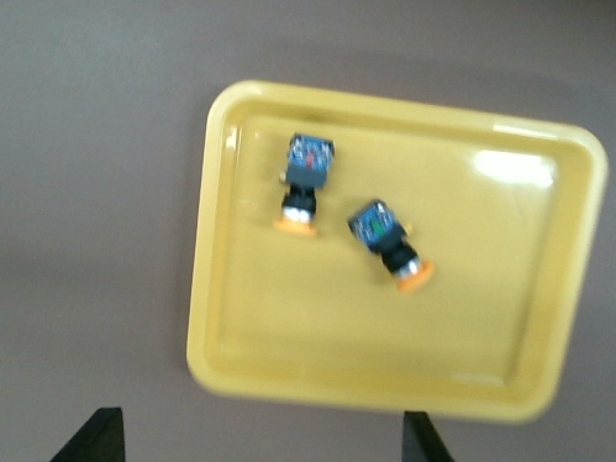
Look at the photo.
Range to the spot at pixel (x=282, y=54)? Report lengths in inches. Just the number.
15.9
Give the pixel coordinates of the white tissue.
No white tissue in this image.
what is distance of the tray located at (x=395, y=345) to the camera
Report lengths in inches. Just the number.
17.6
